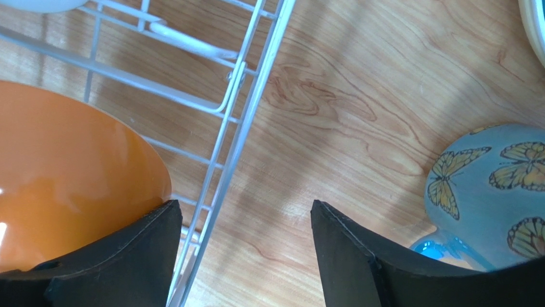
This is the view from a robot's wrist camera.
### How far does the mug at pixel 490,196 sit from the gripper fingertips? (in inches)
The gap is 4.7 inches.

